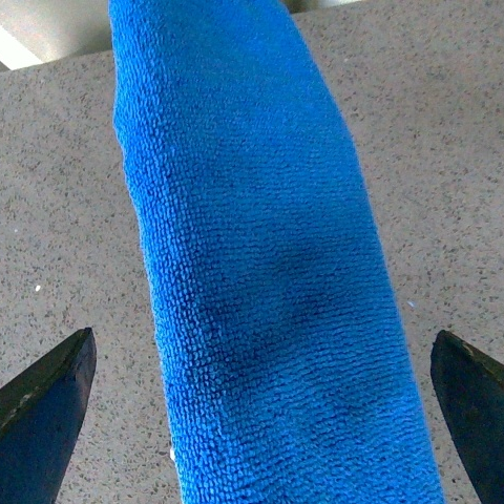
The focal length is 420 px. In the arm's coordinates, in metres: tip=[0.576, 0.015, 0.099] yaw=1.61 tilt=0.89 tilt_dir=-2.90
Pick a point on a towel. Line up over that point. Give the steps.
Towel: pixel (253, 210)
Going straight down, the gripper lands at: (269, 358)
Error right in the image ≈ -0.005 m
Error up in the image ≈ 0.050 m
Image right, in the arm's axes = (cos(yaw), sin(yaw)) = (cos(1.61), sin(1.61)) = (-0.039, 0.999)
Image up, in the arm's axes = (-sin(yaw), cos(yaw)) = (-0.999, -0.039)
Move = error right * image right + error up * image up = -0.005 * (-0.039, 0.999) + 0.050 * (-0.999, -0.039) = (-0.050, -0.007) m
Target = tip + move = (0.576, 0.015) + (-0.050, -0.007) = (0.526, 0.008) m
Distance to move = sqrt((-0.050)^2 + (-0.007)^2) = 0.050 m
Lined up to begin with (within 0.02 m)? 0.050 >= 0.02, so no
